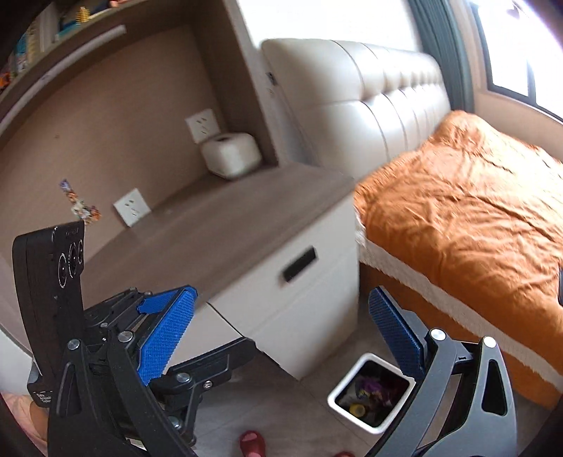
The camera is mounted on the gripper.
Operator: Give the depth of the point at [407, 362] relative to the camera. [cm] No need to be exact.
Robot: Somewhere near 6 cm.
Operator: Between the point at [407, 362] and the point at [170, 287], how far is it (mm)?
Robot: Looks like 313 mm.
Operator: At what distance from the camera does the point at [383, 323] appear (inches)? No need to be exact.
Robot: Looks like 3 in.
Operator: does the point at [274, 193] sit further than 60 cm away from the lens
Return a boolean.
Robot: false
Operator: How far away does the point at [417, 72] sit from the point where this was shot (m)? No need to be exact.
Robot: It's roughly 0.83 m from the lens.
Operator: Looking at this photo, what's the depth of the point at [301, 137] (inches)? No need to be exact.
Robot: Looks like 26 in.
